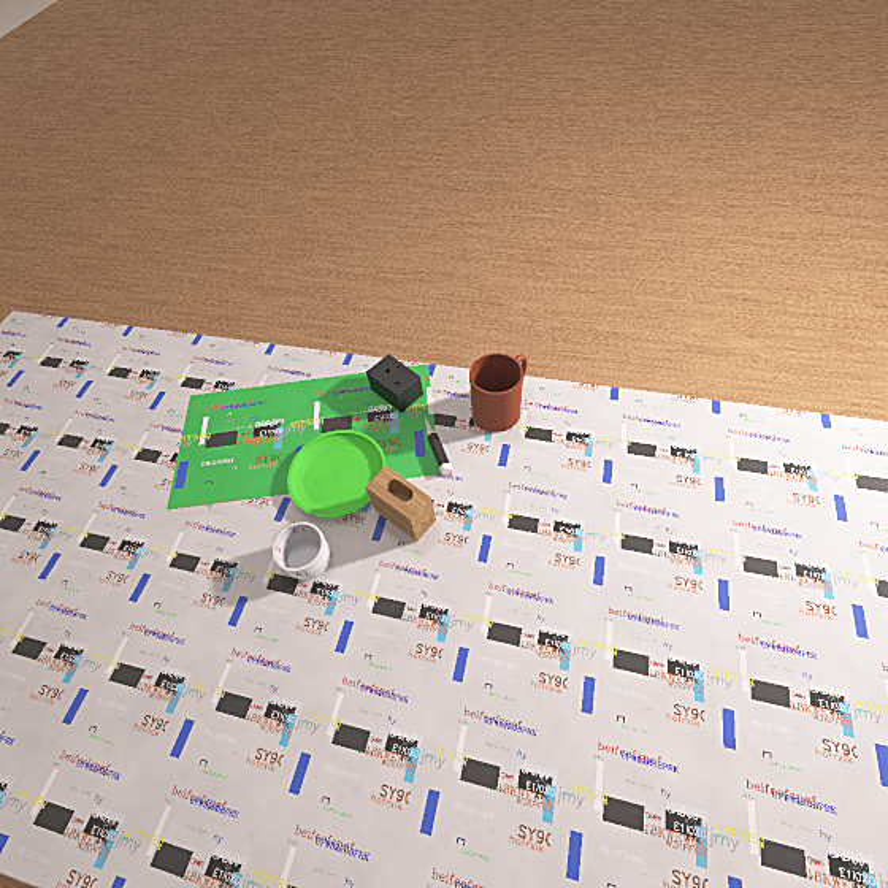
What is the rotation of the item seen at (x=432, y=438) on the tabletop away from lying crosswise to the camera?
Approx. 70 degrees
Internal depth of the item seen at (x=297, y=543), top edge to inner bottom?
Approx. 1.7 inches
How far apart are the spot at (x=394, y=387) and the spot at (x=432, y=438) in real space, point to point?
Approx. 4.1 inches
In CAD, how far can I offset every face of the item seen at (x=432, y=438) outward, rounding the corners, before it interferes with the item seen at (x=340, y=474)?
Approx. 2.8 inches
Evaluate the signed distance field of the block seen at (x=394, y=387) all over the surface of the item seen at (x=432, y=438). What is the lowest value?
Approx. 1.6 inches
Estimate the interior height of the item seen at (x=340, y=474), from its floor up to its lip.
Approx. 0.5 inches
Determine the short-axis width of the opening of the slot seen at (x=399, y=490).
Approx. 0.8 inches
